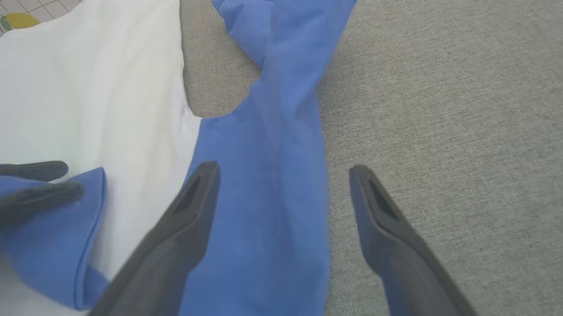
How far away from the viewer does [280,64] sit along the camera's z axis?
0.520 feet

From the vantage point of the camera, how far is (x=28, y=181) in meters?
0.179

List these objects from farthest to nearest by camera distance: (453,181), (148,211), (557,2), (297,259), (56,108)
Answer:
1. (56,108)
2. (557,2)
3. (148,211)
4. (453,181)
5. (297,259)

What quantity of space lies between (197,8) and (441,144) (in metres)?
0.246

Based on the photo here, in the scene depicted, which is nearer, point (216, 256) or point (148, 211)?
point (216, 256)

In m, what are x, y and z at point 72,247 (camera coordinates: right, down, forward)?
(-0.105, 0.045, 0.164)

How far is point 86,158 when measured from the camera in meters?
0.218

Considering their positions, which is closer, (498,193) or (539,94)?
(498,193)

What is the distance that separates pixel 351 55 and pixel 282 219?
0.412ft

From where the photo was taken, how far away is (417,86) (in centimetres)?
19.3

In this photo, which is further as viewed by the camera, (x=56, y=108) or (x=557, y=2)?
(x=56, y=108)

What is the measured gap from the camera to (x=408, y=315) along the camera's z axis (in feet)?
0.217

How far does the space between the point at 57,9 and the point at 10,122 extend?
30.70 inches

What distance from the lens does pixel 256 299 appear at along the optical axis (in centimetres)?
15.1

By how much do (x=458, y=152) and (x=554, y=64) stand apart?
8.5 cm

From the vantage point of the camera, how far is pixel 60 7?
32.97 inches

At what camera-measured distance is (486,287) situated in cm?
13.8

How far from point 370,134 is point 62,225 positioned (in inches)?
6.77

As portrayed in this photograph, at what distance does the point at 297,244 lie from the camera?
13.9 cm

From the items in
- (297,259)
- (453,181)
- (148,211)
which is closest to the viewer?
(297,259)

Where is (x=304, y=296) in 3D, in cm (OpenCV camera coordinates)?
(1.0, 5.7, 13.9)

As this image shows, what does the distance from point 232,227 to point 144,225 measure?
5.3 cm

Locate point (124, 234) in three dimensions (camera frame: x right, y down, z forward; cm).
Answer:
(-8.7, 4.3, 18.3)
